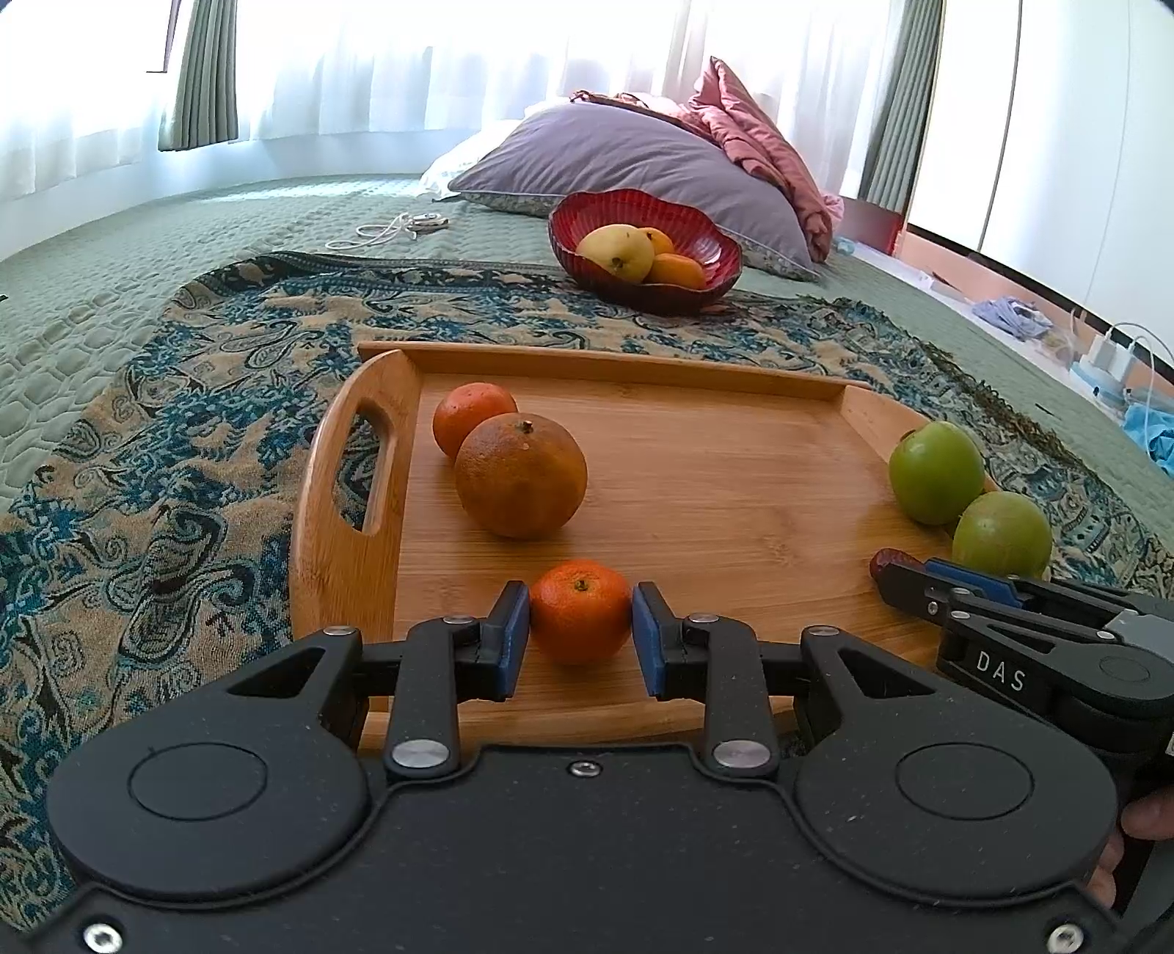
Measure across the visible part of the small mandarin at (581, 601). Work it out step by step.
True span ~ 3.4 cm
Opposite edges: (581, 559), (581, 666)
Span in the image = 666 - 559 = 107 px
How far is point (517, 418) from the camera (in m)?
0.209
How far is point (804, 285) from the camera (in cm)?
80.7
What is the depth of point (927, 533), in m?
0.263
